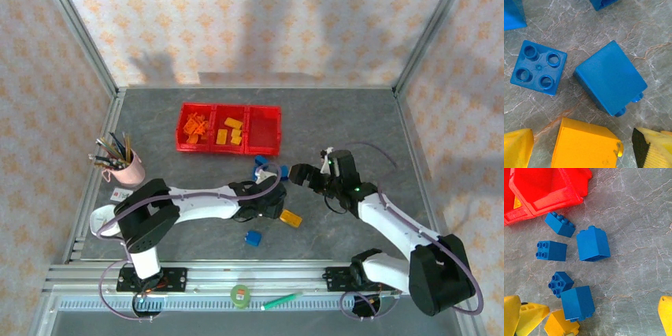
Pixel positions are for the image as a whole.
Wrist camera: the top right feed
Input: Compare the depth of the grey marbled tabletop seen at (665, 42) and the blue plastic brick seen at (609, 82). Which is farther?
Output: the grey marbled tabletop
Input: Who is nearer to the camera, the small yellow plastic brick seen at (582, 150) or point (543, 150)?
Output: the small yellow plastic brick seen at (582, 150)
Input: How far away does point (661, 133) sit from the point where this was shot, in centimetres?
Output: 8.1 cm
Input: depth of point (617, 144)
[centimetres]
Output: 8.7 cm
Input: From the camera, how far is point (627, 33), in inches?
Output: 4.9 in
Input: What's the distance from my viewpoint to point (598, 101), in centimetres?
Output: 9.4 cm
